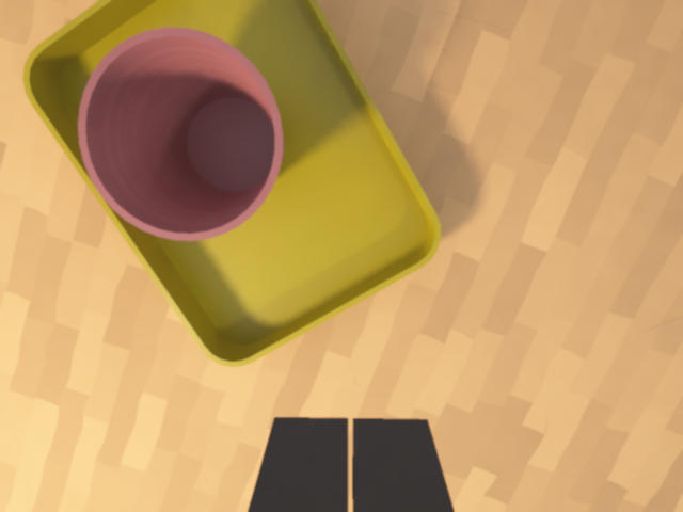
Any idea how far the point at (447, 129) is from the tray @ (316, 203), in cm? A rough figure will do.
Around 8 centimeters.

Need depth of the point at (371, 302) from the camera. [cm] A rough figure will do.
27 centimeters, roughly.

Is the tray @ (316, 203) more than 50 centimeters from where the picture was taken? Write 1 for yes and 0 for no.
0

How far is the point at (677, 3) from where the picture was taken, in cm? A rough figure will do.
Looks like 23 centimeters.

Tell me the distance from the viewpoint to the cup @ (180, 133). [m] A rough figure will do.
0.24 meters.

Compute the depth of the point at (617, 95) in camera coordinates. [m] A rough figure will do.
The depth is 0.24 meters.

